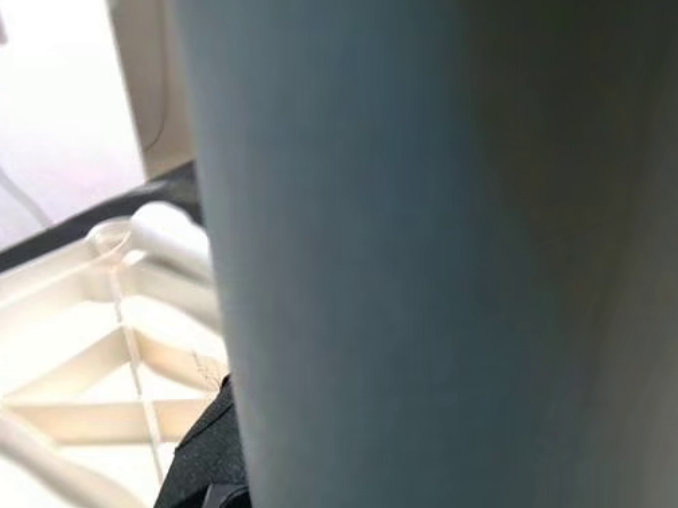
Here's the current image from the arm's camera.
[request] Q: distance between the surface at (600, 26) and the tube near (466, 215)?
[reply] 18 mm
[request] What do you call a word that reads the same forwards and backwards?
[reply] It is called a palindrome.
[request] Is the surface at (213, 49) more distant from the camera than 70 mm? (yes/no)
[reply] No
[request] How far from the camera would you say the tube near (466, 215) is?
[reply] 48 mm
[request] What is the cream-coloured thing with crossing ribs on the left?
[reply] It looks like a pale plastic frame or the ribbed underside of a piece of furniture, though its exact identity isn't clear.
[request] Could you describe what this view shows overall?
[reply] A large, blurry blue-grey surface very close to the camera blocks most of the view, turning brownish toward the right. On the left there is a brightly lit cream or white plastic-looking structure with crossing ribs, with a dark band and a pale wall area behind it. A bit of black equipment pokes in at the bottom.
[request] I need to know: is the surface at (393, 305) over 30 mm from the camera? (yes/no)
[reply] Yes
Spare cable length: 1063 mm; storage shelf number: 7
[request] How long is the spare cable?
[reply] The spare cable is 1063 mm long.
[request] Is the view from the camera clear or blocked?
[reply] Mostly blocked
